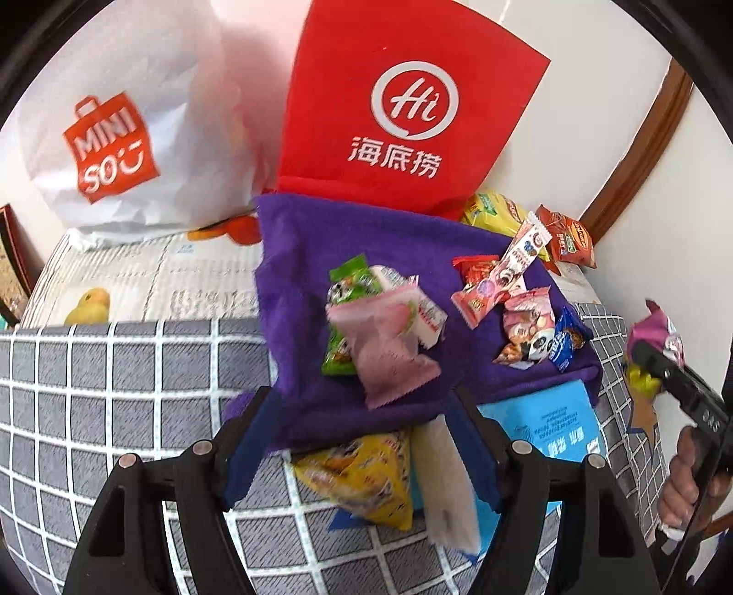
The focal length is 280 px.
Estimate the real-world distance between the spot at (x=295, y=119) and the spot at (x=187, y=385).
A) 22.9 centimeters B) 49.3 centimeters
A
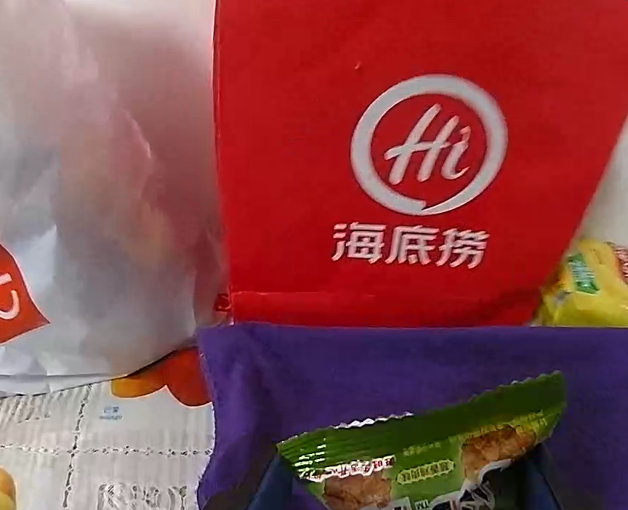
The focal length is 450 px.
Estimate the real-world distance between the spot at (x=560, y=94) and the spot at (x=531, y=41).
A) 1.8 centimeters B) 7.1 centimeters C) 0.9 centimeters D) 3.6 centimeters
D
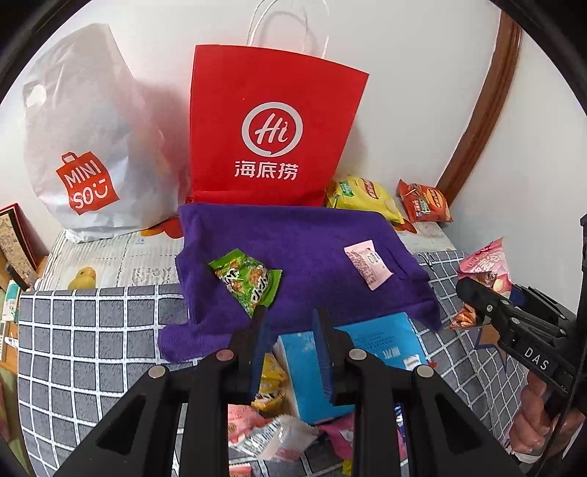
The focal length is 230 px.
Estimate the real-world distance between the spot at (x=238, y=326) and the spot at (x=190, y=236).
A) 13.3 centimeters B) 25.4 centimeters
A
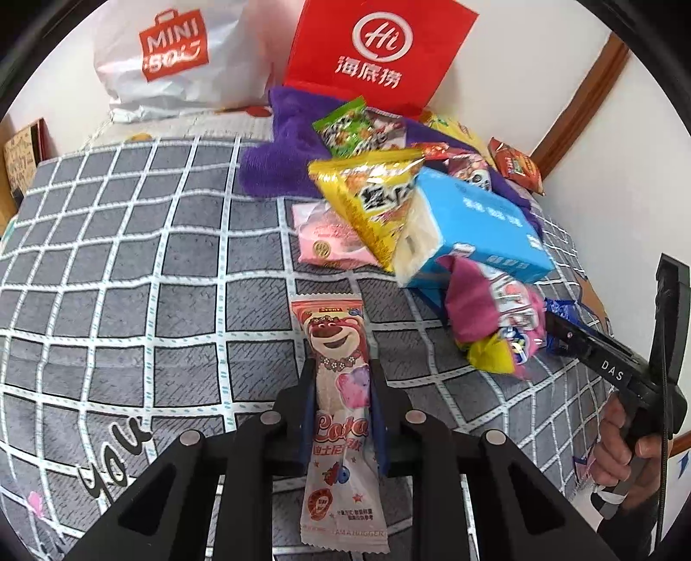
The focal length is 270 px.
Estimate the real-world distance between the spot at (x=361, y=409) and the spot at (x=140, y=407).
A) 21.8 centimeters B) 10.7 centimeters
B
